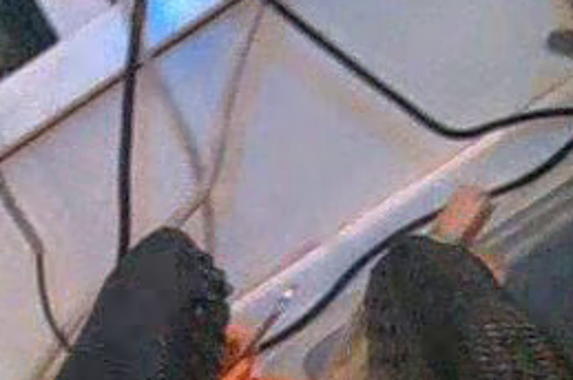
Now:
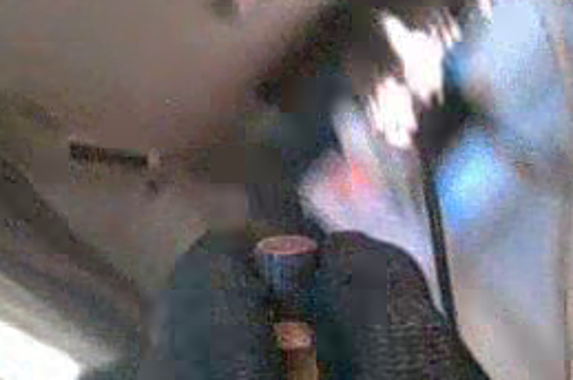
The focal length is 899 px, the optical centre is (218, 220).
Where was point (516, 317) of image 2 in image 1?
[188, 112]
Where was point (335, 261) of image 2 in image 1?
on the gripper
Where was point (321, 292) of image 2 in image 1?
on the gripper
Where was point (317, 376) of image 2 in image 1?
on the gripper
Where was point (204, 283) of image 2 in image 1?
on the gripper
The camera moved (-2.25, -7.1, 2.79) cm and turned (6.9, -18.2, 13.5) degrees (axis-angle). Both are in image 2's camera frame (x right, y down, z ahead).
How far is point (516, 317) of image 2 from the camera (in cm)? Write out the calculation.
Same point in image 1: (188, 112)
Lens distortion: small
With the camera's turn undone = (188, 112) rotated by (-6.9, 18.2, -13.5) degrees = (465, 194)
Shift in y = 194 − 317 = -123 px
Pixels from centre = 194 − 220 = -26 px
Depth = (focal length × move down − pixels from centre × move ahead) ÷ shift = (899 × (-7.1) − (-26) × 2.79) ÷ (-123) = (-6382.9 − (-72.54)) ÷ (-123) = -6310.36 ÷ (-123) = 51.3 cm
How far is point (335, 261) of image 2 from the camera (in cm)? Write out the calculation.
Same point in image 1: it moves with the camera, so can't triangulate
Depth by eye ≈ 9.2 cm
